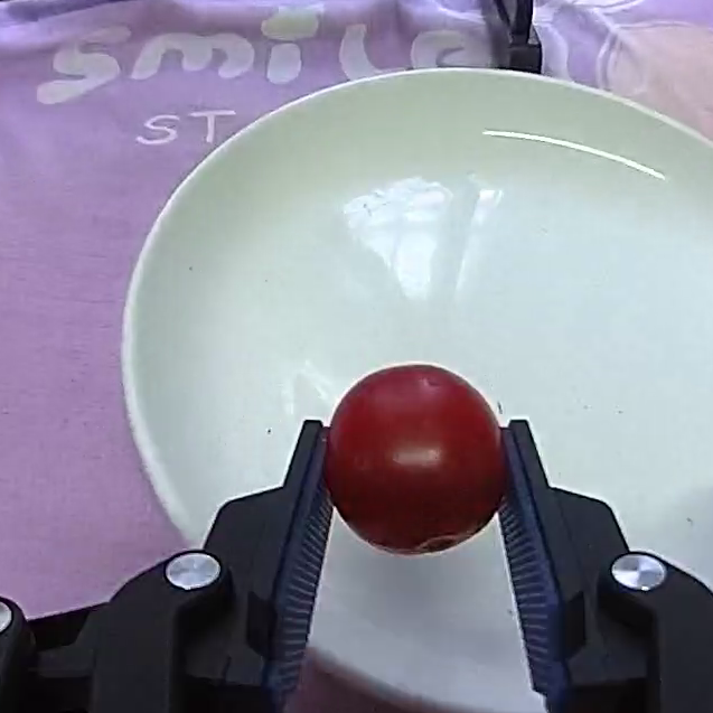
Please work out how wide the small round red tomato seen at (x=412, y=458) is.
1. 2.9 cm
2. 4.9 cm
1

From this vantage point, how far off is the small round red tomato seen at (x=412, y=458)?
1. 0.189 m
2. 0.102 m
2

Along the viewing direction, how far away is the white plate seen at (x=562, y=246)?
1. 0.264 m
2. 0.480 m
1

